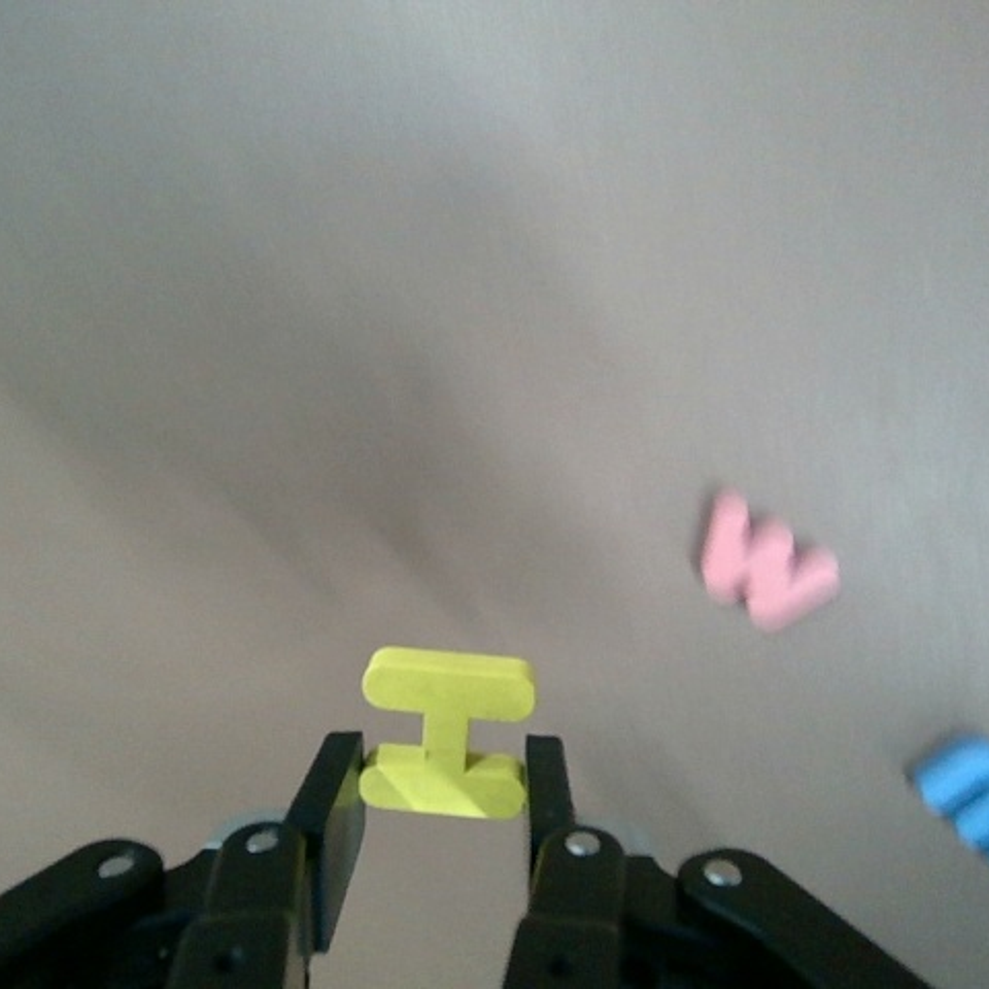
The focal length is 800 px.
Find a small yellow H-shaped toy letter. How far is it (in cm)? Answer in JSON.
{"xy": [433, 777], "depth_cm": 14.5}
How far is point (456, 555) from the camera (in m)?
0.236
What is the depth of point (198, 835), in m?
0.273
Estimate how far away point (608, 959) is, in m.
0.088
